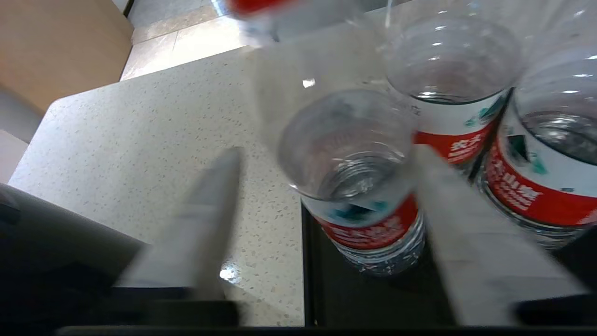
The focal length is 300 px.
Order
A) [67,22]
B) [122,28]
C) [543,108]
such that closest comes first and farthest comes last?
[543,108]
[67,22]
[122,28]

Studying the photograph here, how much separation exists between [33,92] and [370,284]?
2052 mm

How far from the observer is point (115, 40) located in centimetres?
228.7

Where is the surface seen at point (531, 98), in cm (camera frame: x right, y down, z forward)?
(9.4, -3.0, 12.0)

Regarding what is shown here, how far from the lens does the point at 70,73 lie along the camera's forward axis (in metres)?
1.824

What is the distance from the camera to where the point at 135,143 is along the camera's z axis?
1.243 feet

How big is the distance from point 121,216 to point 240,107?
0.179 m

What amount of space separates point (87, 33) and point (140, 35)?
0.523m

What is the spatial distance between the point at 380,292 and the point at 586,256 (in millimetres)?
133

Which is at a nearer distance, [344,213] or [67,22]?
[344,213]

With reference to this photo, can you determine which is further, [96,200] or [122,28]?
[122,28]

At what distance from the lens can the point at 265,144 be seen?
1.057 ft

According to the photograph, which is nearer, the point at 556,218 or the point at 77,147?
the point at 556,218

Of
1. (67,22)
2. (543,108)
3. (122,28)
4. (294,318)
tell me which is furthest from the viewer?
(122,28)

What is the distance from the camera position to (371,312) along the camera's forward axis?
211 mm

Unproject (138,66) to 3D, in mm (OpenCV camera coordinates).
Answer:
(-1203, -806, 2261)

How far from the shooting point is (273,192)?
28.9 cm

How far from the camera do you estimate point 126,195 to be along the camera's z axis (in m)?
0.337

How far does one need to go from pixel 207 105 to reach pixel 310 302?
270mm

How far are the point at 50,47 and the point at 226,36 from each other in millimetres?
1038

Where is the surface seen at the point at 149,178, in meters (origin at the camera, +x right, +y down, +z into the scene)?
(-0.170, 0.006, 0.342)

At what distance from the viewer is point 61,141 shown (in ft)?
1.391

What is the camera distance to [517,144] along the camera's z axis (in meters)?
0.134
